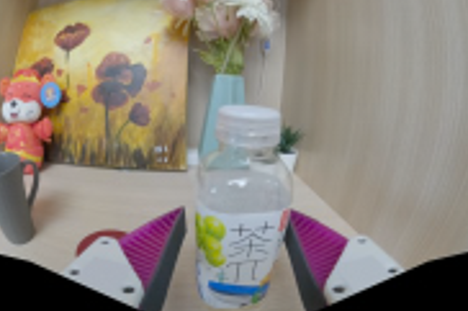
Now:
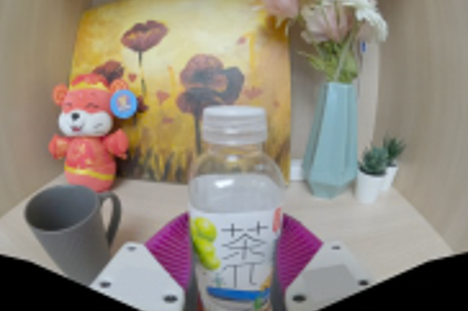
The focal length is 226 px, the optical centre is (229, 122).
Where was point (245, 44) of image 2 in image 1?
[150, 44]
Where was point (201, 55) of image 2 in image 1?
[114, 53]
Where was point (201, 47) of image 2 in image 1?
[115, 46]
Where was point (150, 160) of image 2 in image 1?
[70, 145]
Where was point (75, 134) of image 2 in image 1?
[13, 121]
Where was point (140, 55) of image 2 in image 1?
[67, 52]
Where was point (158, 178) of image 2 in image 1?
[76, 162]
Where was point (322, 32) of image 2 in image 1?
[213, 30]
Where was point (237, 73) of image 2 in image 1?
[141, 68]
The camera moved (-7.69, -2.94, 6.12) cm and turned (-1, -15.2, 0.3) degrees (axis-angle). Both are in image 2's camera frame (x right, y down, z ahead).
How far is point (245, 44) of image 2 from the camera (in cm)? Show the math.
Match in image 1: (150, 44)
Lens distortion: too large to triangulate
Depth ≈ 39.9 cm
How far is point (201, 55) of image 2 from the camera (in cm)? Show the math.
Match in image 1: (114, 53)
Lens distortion: too large to triangulate
Depth ≈ 40.6 cm
